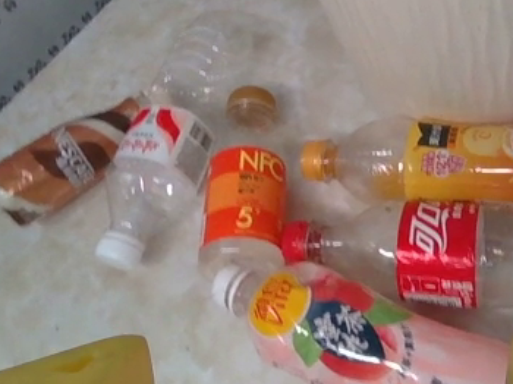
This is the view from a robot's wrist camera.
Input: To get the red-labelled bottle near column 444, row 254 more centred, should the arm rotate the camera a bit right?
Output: Yes.
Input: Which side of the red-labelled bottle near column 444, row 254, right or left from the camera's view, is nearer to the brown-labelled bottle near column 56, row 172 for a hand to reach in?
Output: Left.
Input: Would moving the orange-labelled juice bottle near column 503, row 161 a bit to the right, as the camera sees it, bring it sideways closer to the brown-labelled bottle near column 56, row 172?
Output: No.
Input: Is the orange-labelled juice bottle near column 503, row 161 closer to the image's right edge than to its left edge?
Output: Yes.
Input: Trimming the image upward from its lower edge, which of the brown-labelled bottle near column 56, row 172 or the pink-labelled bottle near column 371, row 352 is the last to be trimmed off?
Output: The brown-labelled bottle.
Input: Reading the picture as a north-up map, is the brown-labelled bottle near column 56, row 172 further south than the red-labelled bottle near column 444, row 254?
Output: No.
